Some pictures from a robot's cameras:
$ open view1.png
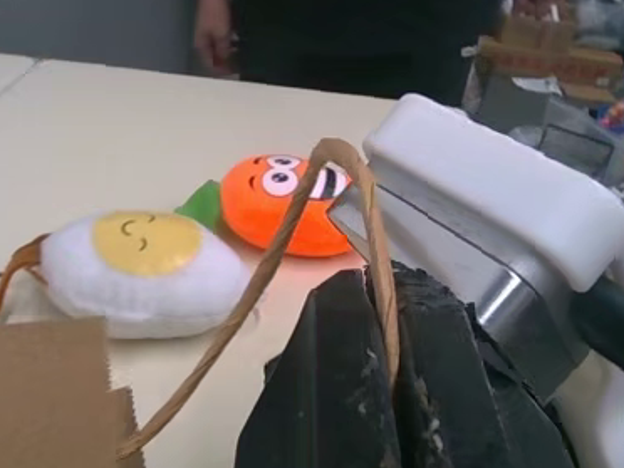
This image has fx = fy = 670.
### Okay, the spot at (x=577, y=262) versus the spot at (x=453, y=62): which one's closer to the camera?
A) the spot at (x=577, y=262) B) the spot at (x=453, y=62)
A) the spot at (x=577, y=262)

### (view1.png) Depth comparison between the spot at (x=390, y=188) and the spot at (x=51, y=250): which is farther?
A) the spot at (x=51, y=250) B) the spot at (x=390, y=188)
A) the spot at (x=51, y=250)

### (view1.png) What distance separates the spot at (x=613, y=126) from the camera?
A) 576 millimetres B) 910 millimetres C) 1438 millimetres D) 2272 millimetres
C) 1438 millimetres

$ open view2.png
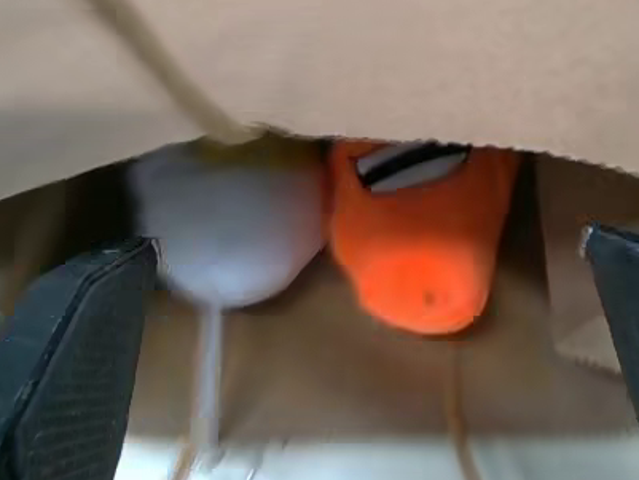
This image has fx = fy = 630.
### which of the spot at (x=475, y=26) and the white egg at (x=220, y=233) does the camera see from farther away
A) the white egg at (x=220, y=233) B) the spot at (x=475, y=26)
A) the white egg at (x=220, y=233)

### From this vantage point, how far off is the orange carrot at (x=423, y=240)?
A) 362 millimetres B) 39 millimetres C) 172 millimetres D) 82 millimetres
C) 172 millimetres

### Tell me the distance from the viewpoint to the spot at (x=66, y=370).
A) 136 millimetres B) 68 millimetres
B) 68 millimetres

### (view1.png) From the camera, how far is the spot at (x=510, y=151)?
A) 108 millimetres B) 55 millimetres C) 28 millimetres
A) 108 millimetres

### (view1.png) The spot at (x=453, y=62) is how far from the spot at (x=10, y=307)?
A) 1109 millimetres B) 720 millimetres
B) 720 millimetres

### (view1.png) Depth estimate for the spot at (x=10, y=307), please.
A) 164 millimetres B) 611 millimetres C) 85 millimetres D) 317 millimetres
D) 317 millimetres

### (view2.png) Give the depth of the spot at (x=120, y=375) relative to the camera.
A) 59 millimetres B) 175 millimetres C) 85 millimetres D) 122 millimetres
C) 85 millimetres

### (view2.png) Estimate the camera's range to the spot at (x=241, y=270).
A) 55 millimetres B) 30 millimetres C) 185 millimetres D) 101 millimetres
C) 185 millimetres

